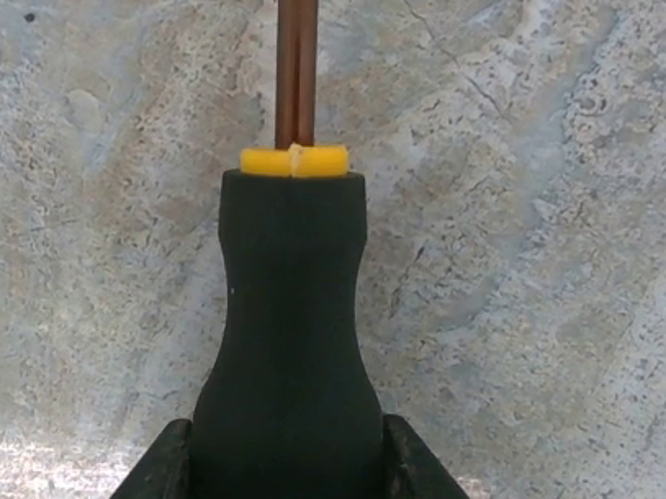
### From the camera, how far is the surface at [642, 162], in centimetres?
It's 9.3 cm away.

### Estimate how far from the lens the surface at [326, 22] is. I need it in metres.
0.087 m from the camera.

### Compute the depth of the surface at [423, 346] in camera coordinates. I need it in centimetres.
Roughly 9.8 cm from the viewpoint.

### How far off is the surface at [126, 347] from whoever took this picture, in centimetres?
Somewhere near 9.6 cm.

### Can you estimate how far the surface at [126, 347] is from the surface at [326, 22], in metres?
roughly 0.056 m

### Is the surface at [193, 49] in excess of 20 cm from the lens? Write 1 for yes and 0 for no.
0

